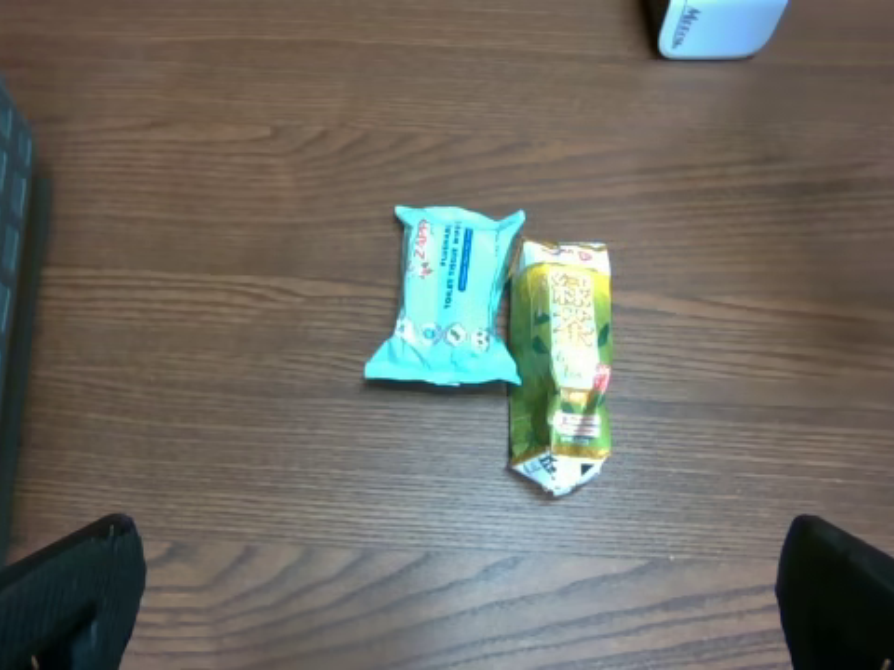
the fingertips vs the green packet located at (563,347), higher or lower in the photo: lower
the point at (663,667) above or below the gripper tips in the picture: below
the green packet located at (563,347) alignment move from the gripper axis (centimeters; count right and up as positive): [+5.9, -7.3]
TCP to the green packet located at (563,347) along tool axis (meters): 0.214
